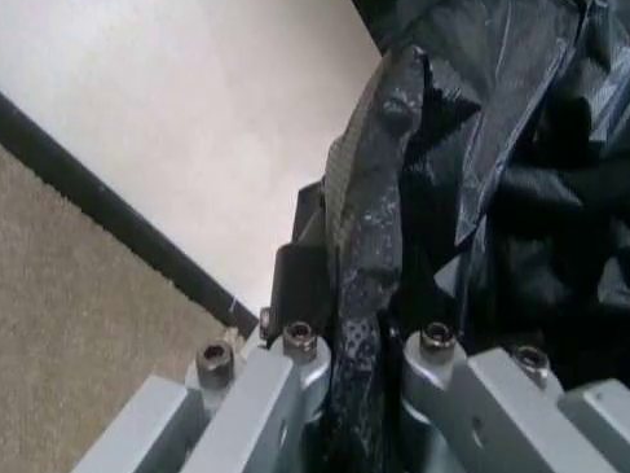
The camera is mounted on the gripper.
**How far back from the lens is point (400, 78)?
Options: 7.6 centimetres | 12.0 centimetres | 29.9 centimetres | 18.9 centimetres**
12.0 centimetres

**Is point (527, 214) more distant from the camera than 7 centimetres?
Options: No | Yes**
Yes

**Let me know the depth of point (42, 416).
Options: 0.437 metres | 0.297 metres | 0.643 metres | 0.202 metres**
0.437 metres

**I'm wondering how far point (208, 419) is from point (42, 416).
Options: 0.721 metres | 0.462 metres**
0.462 metres

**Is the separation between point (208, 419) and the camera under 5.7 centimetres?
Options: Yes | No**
No

